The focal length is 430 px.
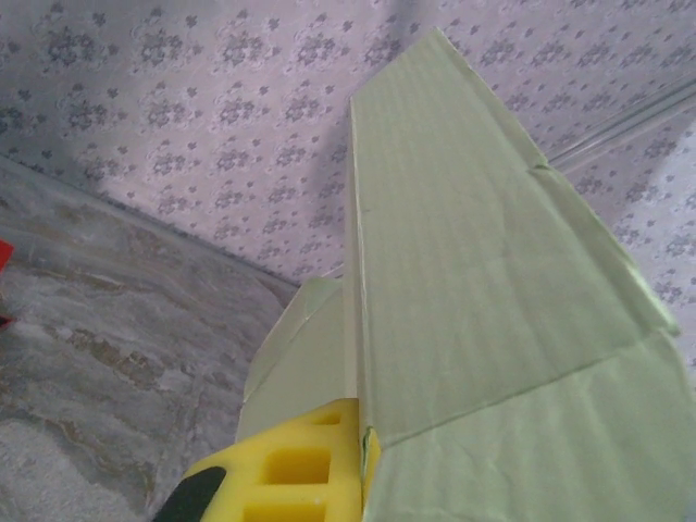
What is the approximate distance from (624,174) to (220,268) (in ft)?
2.470

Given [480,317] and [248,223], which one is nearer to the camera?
[480,317]

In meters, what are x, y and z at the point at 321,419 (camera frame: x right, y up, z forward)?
(-0.006, -0.029, 0.080)

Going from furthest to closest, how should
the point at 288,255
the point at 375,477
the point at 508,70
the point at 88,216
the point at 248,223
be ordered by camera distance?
the point at 288,255 > the point at 248,223 > the point at 508,70 > the point at 88,216 > the point at 375,477

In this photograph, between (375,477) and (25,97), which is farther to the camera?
(25,97)

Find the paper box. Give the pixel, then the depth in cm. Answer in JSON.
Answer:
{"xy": [489, 272], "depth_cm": 7.9}

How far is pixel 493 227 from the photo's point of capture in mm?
86

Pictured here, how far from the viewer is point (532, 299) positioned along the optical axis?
2.77 inches

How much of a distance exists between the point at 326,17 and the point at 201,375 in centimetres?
49.1

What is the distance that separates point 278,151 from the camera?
25.06 inches

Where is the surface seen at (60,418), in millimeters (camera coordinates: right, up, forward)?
(-290, -155, 418)

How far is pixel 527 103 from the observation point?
2.287 feet

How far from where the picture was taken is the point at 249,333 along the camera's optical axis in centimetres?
73.6

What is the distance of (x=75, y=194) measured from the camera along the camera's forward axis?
1.834 feet

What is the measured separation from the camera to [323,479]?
68 mm

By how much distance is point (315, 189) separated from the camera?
0.733 meters

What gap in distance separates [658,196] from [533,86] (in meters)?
0.313

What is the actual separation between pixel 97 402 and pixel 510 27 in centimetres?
68.2
